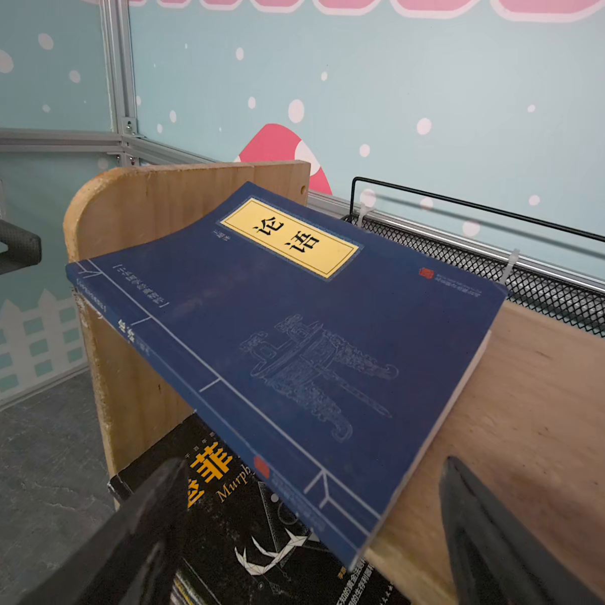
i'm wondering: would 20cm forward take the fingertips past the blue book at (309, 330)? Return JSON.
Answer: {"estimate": true}
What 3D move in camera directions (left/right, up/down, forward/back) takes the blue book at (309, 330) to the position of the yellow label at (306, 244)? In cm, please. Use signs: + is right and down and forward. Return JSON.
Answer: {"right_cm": -0.2, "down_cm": -4.3, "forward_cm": 5.2}
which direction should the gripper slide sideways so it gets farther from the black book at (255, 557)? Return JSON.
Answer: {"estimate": "right"}
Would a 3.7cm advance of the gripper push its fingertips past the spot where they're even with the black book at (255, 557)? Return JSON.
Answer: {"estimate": false}
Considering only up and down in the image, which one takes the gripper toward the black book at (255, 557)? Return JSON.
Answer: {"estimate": "down"}
